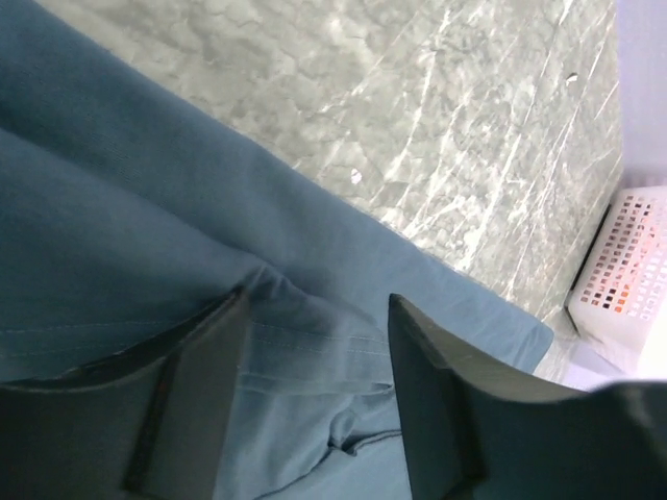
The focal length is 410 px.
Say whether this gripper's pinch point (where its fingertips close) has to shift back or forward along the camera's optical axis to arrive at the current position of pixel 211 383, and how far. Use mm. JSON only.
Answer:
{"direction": "back", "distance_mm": 41}

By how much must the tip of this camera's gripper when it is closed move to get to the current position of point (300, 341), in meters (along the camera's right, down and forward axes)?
(-0.007, 0.019, 0.018)

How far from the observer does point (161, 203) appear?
0.116 meters

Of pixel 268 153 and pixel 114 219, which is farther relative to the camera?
pixel 268 153

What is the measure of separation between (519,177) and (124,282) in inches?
11.56

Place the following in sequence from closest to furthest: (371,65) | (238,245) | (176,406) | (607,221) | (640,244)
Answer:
(176,406), (238,245), (371,65), (640,244), (607,221)

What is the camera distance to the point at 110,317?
11.2 centimetres

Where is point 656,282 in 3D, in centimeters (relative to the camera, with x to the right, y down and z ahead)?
(39.0, 3.6, 48.5)

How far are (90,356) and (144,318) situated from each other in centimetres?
1.7

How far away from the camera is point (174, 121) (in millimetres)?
112

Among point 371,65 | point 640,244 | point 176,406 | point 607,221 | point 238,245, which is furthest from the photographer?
point 607,221

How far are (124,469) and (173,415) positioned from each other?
0.053 ft

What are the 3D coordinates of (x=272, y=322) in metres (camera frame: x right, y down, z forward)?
(-0.023, 0.027, 0.158)

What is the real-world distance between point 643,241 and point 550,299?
148mm

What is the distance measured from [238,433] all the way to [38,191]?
0.115 meters

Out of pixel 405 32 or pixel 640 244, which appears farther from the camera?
pixel 640 244

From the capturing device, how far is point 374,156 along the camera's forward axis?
0.187m

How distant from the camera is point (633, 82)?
1.392ft

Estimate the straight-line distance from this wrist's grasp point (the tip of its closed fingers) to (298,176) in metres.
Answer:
0.047

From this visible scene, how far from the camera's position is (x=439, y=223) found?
0.247 m

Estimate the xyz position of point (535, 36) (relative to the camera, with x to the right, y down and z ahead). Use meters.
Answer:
(0.132, -0.140, 0.262)

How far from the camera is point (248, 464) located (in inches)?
6.67

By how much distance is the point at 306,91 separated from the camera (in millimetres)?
149

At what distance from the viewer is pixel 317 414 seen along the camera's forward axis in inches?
7.44

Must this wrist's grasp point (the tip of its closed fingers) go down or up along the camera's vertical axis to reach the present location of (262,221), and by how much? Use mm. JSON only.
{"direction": "up", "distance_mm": 29}

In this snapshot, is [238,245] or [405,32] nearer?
[238,245]

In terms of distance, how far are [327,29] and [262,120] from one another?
4.3 cm
